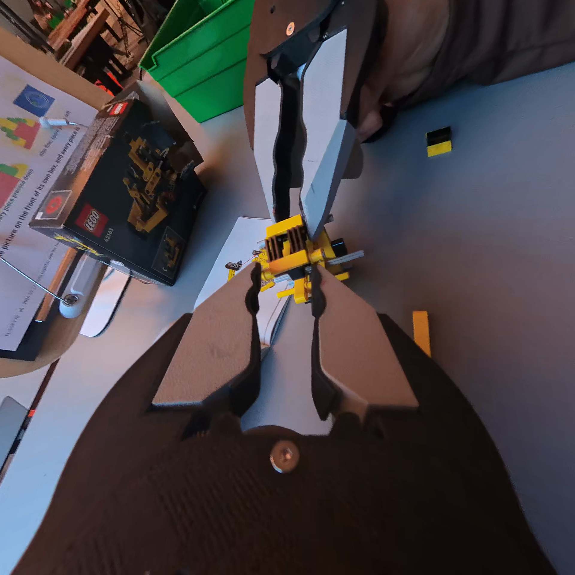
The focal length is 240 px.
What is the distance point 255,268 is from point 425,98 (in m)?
0.23

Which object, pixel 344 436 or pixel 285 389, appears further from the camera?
pixel 285 389

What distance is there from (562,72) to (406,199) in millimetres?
136

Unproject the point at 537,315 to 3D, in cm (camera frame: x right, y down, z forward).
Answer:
(13.8, 1.6, 13.3)

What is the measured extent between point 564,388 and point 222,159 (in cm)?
39.8

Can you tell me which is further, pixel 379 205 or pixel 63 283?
pixel 63 283

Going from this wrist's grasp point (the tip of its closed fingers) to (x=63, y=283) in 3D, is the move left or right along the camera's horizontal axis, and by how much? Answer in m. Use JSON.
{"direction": "left", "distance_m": 0.224}

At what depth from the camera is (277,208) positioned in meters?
0.16

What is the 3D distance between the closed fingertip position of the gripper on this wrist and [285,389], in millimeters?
96

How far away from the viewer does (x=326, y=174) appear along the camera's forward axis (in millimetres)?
134

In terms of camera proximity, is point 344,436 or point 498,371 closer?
point 344,436

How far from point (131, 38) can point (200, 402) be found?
18.860 feet

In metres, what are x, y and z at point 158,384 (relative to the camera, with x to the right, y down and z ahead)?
(-0.036, 0.027, 0.068)

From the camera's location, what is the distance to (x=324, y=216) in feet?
0.48

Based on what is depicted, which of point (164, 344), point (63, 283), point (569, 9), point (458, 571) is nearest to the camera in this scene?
point (458, 571)

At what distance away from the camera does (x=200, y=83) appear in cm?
35.3

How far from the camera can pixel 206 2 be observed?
0.42 meters

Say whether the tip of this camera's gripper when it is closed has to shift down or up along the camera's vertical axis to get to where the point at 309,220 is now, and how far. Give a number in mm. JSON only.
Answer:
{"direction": "up", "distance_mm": 25}

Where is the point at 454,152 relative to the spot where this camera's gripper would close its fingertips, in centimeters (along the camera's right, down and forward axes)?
(13.2, -9.2, 3.8)

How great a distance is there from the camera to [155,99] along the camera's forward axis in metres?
0.25

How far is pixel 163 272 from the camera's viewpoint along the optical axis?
27.1cm

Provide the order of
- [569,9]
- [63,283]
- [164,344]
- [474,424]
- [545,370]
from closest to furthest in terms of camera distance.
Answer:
[474,424] < [164,344] < [545,370] < [569,9] < [63,283]

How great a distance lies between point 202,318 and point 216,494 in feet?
0.19

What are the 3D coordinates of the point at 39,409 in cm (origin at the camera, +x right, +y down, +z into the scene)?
(-32.8, 16.1, 31.9)

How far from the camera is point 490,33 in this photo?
16.5 centimetres

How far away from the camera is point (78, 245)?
20.9 centimetres

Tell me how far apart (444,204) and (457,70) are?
0.337 ft
